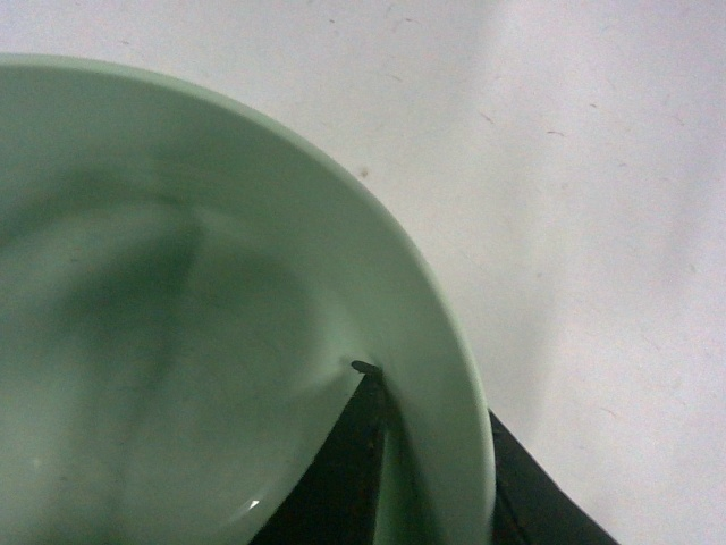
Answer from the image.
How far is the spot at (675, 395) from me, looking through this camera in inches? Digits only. 4.6
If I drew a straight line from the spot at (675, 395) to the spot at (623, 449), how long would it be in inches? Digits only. 0.8
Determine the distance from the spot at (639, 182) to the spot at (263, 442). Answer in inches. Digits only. 4.4
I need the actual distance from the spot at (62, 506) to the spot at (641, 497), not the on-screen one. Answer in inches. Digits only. 5.5
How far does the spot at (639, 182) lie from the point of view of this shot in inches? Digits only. 4.5
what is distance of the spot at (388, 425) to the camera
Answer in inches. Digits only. 3.7
